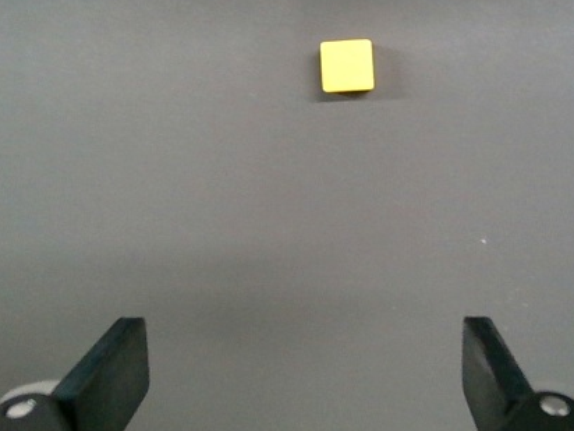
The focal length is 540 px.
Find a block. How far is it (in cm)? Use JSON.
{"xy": [346, 60], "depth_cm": 53.6}
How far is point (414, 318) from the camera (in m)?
0.601
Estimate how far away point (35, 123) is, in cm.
61.4
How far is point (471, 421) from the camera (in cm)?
60.5
